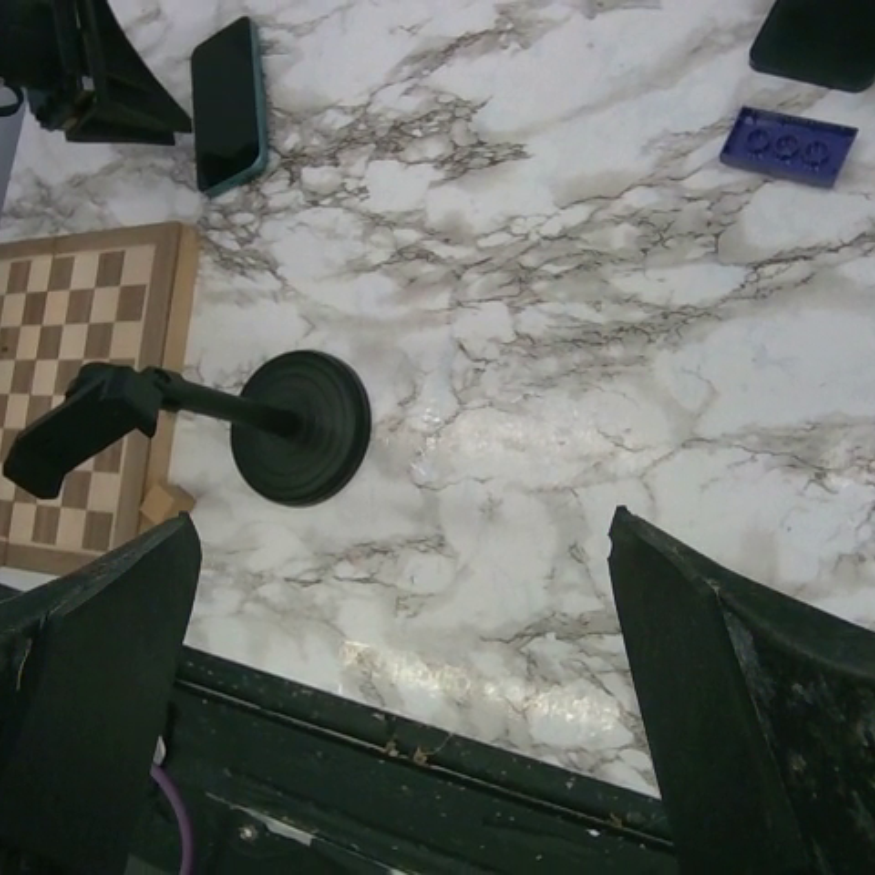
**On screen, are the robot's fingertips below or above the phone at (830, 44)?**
below

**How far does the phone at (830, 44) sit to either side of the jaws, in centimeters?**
23.5 centimeters to the right

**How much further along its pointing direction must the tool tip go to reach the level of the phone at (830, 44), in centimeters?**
~34.8 centimeters

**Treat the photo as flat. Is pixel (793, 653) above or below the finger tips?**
below

